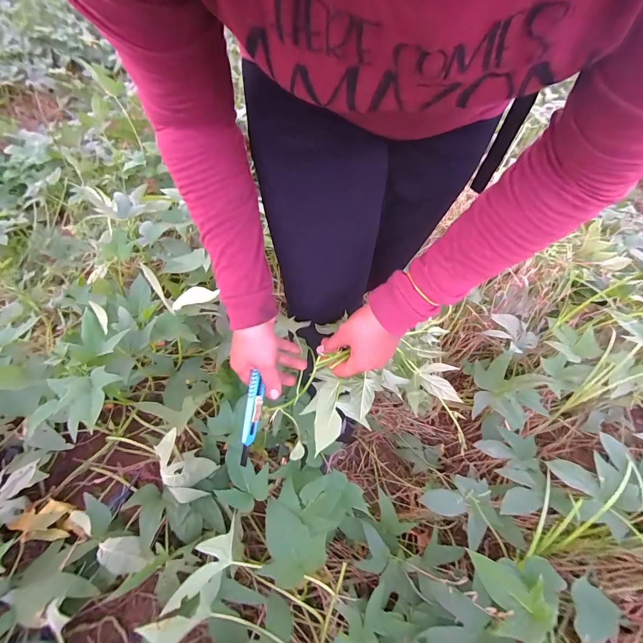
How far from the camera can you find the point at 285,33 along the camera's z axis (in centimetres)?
21.1

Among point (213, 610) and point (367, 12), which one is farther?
point (213, 610)

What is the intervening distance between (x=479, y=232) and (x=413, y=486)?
2.043ft

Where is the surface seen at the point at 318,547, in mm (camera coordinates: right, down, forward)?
(-5, 334, 491)

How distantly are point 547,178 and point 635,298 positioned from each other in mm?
765

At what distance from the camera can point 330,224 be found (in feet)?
1.643

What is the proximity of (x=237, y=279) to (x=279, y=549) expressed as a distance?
40.4 cm

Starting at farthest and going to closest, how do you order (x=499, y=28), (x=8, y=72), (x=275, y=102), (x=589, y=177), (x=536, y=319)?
(x=8, y=72), (x=536, y=319), (x=275, y=102), (x=589, y=177), (x=499, y=28)

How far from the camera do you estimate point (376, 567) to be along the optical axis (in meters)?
0.573

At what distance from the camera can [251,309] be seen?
1.373 ft

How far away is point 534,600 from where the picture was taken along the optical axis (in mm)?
409

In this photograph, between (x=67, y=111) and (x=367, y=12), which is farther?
(x=67, y=111)

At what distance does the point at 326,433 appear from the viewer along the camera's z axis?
54.0cm

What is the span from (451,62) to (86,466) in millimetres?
770

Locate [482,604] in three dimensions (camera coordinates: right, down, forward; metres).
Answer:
(0.216, 0.379, 0.446)

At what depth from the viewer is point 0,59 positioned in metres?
1.682

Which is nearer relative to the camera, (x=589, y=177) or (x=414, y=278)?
(x=589, y=177)

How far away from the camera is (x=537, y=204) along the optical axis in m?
0.307

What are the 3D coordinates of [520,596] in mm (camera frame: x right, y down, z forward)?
(252, 347, 420)

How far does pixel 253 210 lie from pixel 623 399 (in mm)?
765

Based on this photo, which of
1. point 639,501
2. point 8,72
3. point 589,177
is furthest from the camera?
point 8,72

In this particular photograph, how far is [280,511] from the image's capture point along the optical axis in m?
0.530

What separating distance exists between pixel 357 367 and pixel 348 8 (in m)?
0.346
